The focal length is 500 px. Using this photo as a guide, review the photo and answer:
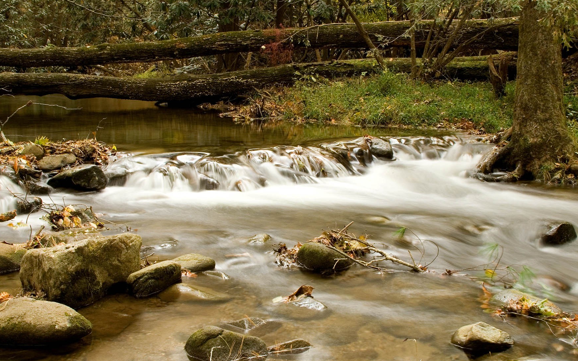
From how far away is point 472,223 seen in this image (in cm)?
689

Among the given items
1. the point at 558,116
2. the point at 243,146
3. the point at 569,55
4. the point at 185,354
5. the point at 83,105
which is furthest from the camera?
the point at 83,105

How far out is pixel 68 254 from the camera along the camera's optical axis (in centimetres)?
383

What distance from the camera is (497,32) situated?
15605 mm

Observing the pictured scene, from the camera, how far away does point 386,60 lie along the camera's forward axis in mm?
16839

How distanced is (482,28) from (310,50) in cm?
677

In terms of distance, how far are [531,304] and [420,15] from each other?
9.51 m

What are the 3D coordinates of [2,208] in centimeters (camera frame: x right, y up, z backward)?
(-377, -37, -660)

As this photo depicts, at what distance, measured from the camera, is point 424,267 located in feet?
16.3

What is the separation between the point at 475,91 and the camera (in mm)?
14412

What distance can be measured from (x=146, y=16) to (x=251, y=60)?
4914 mm

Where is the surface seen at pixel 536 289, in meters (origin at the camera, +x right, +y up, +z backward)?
(2.31, -1.01, -4.61)

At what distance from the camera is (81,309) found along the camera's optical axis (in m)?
3.85

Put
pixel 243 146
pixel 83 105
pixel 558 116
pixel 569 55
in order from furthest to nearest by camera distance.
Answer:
pixel 83 105, pixel 569 55, pixel 243 146, pixel 558 116

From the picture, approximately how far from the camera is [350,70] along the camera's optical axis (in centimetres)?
1687

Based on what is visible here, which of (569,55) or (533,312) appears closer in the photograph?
(533,312)

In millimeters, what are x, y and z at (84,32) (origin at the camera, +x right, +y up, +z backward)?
(-9506, 6893, -23289)

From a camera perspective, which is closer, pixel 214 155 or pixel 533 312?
pixel 533 312

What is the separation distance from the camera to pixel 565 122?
28.3 ft

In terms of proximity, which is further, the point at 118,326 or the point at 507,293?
the point at 507,293

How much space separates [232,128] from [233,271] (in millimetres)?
8906

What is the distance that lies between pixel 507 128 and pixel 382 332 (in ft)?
28.3

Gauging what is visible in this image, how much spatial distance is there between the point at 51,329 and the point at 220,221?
355cm
